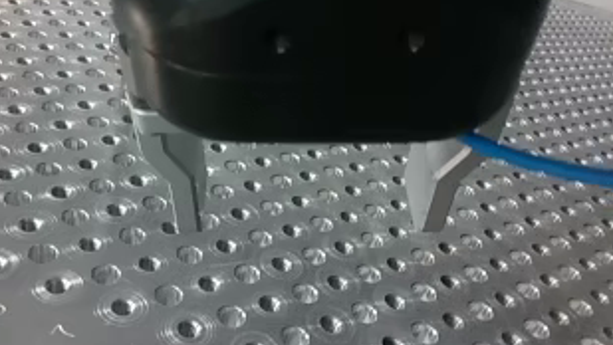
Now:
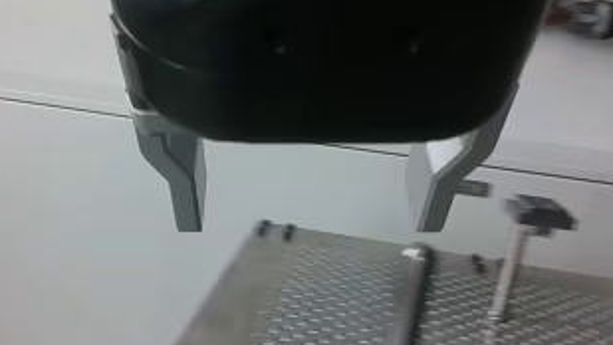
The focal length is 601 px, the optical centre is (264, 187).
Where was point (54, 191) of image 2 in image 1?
out of view
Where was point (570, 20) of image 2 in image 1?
out of view
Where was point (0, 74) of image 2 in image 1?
out of view
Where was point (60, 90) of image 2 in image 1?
out of view
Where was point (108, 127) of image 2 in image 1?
out of view
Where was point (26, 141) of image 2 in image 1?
out of view
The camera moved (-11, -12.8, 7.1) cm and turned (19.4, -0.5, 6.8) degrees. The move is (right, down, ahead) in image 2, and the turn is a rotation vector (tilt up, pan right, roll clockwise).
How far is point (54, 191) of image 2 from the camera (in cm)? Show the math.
Match in image 1: out of view, so can't triangulate
Depth ≈ 128.8 cm
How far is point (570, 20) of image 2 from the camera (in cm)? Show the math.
Match in image 1: out of view, so can't triangulate
Depth ≈ 125.3 cm
